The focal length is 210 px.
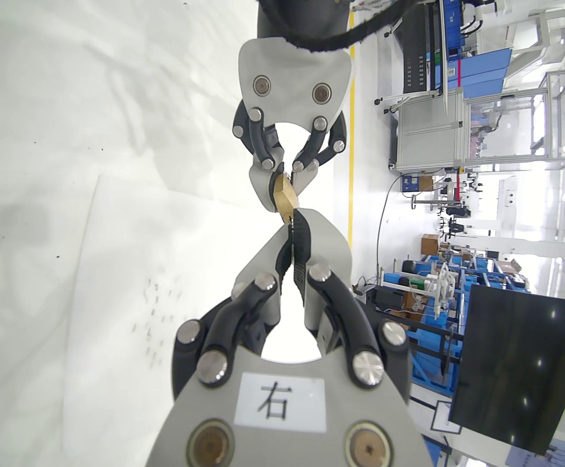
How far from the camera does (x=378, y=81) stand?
2.573 m

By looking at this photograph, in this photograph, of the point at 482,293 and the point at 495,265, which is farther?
the point at 495,265

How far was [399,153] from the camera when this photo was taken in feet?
9.787

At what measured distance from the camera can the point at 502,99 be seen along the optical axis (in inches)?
87.44

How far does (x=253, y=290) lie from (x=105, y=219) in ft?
0.697

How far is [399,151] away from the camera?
298.1 cm

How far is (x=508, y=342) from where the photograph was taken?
5.202ft

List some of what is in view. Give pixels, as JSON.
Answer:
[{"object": "lock", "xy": [285, 199]}, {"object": "key", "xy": [287, 217]}]

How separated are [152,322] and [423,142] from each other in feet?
11.224

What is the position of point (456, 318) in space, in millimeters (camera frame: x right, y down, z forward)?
(2960, 1683, 3550)

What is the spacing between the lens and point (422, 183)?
3416 millimetres

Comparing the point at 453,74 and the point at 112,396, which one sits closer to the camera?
the point at 112,396

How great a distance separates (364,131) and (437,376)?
2963 millimetres

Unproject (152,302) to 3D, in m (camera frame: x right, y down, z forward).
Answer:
(-0.160, 0.095, 0.238)

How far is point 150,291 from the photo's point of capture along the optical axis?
0.236 m

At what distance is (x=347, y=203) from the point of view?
2.190 meters

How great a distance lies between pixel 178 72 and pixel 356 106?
7.721 feet

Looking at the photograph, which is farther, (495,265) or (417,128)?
(495,265)
